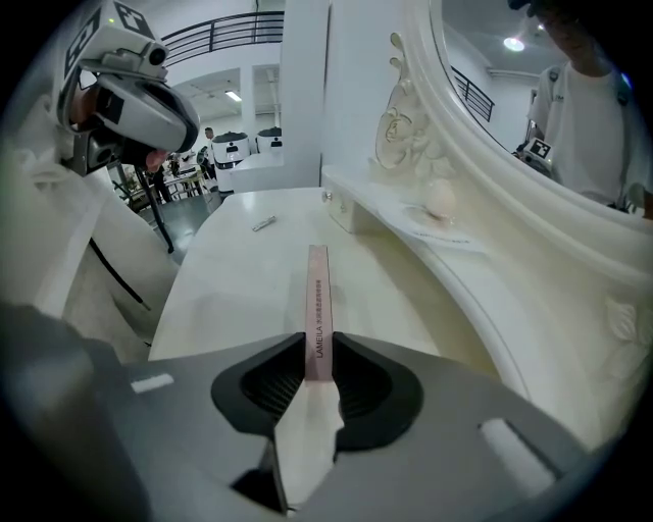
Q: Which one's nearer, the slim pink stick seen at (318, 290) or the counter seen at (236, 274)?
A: slim pink stick
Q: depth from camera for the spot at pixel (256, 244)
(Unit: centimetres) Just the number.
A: 25.0
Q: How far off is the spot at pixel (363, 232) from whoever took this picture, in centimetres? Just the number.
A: 28.8
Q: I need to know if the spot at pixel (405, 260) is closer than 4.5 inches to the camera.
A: No.
